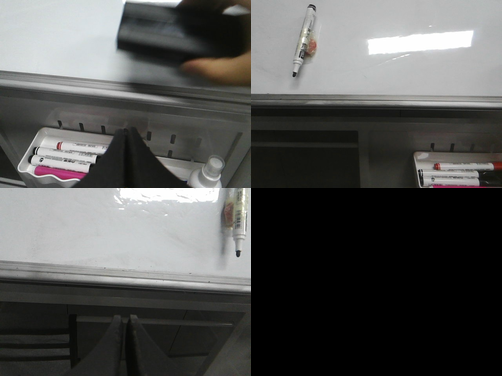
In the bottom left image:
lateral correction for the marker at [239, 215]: Right.
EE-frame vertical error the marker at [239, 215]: Up 5.6 centimeters.
